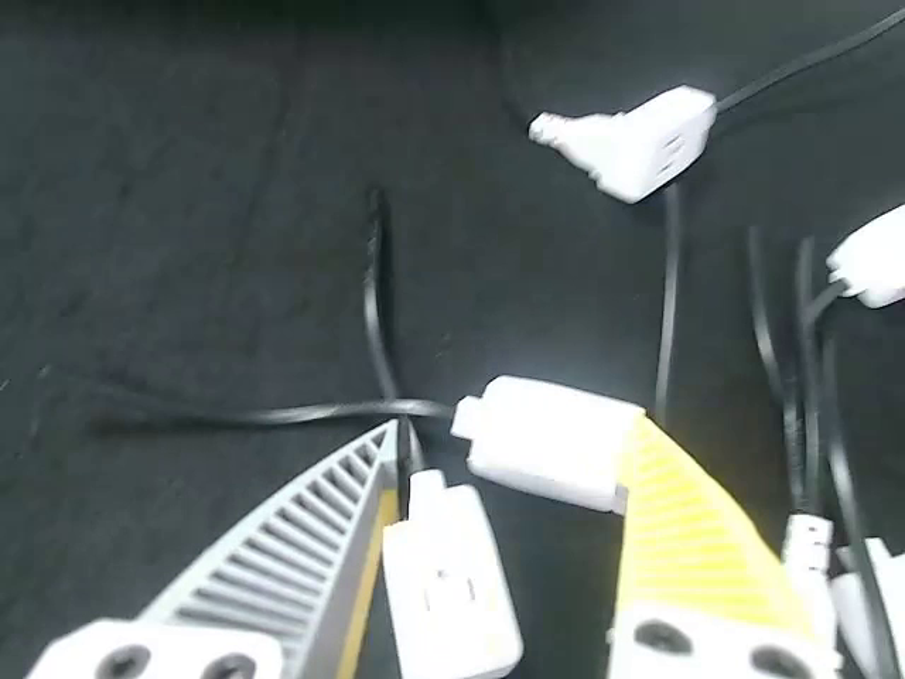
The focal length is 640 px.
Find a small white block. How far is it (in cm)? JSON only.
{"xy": [446, 580], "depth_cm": 17.3}
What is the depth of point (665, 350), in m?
0.235
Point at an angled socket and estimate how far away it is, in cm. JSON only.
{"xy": [638, 143], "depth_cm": 25.5}
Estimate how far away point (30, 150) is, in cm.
26.3
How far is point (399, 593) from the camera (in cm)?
17.1
